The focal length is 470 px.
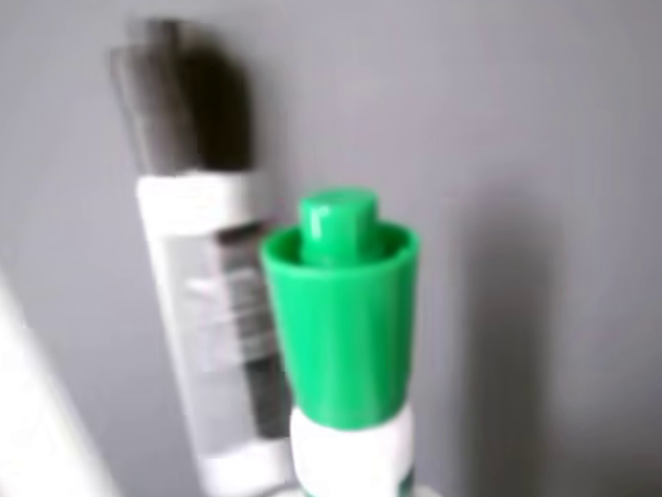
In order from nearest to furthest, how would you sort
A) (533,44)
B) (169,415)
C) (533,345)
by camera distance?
(533,44)
(533,345)
(169,415)

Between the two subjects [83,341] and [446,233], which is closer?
[446,233]

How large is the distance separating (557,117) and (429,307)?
48mm

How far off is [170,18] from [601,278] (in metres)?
0.103

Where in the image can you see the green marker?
[345, 387]

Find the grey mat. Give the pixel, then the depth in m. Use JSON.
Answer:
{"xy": [617, 209], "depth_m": 0.076}

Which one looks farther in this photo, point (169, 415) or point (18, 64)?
point (169, 415)

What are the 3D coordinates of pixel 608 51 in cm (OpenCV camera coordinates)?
(4.0, -2.9, 6.8)

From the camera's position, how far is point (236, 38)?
0.102 meters

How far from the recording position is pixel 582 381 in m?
0.092

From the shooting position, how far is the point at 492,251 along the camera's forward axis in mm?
91

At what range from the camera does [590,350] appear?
0.089 meters

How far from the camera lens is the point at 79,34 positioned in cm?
12.4

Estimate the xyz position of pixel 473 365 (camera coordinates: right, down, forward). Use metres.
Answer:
(0.033, 0.027, 0.105)

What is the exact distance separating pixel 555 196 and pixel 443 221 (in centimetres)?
2.2

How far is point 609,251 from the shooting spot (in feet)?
0.261

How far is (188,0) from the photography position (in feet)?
0.338

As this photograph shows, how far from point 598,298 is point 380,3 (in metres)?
0.065

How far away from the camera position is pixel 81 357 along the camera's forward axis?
0.215 meters

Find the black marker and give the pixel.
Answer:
(207, 330)
